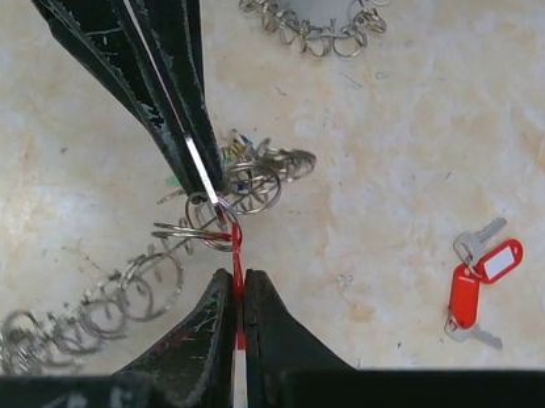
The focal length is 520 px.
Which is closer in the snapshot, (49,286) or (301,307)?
(49,286)

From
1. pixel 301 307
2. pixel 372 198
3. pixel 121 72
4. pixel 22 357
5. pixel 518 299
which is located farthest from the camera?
pixel 518 299

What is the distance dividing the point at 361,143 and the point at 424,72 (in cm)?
8.1

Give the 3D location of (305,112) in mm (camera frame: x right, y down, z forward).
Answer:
(23, -65, 364)

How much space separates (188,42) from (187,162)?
0.032 m

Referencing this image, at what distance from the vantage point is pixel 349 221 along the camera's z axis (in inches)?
14.39

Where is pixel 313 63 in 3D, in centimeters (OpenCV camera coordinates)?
(2.9, -10.0, 37.0)

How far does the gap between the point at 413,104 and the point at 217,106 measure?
151 mm

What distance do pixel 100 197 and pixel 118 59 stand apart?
207mm

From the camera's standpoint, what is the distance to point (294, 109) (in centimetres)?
36.2

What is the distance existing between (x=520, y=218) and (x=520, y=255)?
30 millimetres

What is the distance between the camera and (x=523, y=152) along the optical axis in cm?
41.9

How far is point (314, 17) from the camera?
37.2cm

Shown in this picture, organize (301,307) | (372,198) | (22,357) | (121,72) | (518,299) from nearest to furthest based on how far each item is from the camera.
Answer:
(121,72), (22,357), (301,307), (372,198), (518,299)

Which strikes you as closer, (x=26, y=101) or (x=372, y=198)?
(x=26, y=101)

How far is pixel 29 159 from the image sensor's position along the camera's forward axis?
0.306 m

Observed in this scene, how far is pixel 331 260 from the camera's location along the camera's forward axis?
35.8 cm

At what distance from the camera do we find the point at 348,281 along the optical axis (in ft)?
1.181

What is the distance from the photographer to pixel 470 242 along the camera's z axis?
1.286 ft

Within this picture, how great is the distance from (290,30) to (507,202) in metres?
0.215

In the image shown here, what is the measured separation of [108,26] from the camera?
0.389 ft

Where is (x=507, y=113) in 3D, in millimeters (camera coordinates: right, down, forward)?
(189, -73, 419)

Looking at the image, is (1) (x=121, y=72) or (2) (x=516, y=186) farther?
(2) (x=516, y=186)
